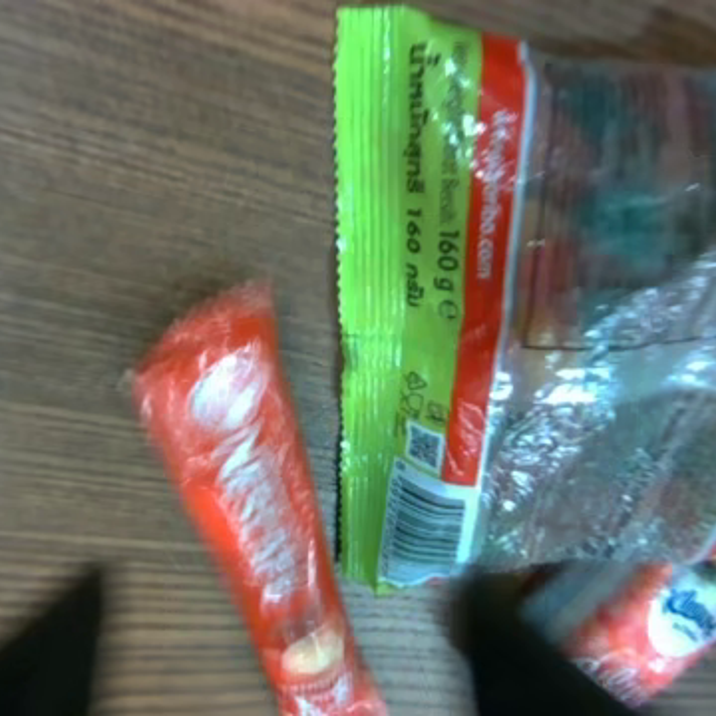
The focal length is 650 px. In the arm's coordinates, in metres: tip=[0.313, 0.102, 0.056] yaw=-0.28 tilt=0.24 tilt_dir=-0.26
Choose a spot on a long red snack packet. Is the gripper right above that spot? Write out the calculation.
Long red snack packet: pixel (217, 410)
Going straight down, the gripper lands at: (236, 444)
Error right in the image ≈ -0.003 m
Error up in the image ≈ 0.008 m
Image right, in the arm's axes = (cos(yaw), sin(yaw)) = (cos(-0.28), sin(-0.28)) = (0.961, -0.276)
Image up, in the arm's axes = (-sin(yaw), cos(yaw)) = (0.276, 0.961)
Move = error right * image right + error up * image up = -0.003 * (0.961, -0.276) + 0.008 * (0.276, 0.961) = (-0.001, 0.009) m
Target = tip + move = (0.313, 0.102) + (-0.001, 0.009) = (0.312, 0.111) m
Length of the move = sqrt((-0.001)^2 + 0.009^2) = 0.009 m
Lined up (within 0.02 m)? 0.009 < 0.02, so yes
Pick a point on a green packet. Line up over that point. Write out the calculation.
Green packet: pixel (593, 201)
Going straight down, the gripper lands at: (236, 444)
Error right in the image ≈ 0.065 m
Error up in the image ≈ 0.049 m
Image right, in the arm's axes = (cos(yaw), sin(yaw)) = (cos(-0.28), sin(-0.28)) = (0.961, -0.276)
Image up, in the arm's axes = (-sin(yaw), cos(yaw)) = (0.276, 0.961)
Move = error right * image right + error up * image up = 0.065 * (0.961, -0.276) + 0.049 * (0.276, 0.961) = (0.076, 0.029) m
Target = tip + move = (0.313, 0.102) + (0.076, 0.029) = (0.389, 0.131) m
Length of the move = sqrt(0.076^2 + 0.029^2) = 0.081 m
Already lined up (within 0.02 m)? 0.081 >= 0.02, so no
